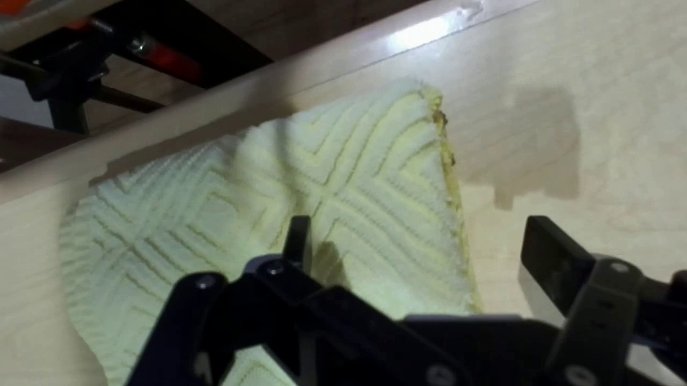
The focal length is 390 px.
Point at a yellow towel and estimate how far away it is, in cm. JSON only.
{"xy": [236, 209], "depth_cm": 19.0}
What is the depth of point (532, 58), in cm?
18.8
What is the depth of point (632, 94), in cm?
17.7
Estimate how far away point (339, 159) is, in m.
0.180
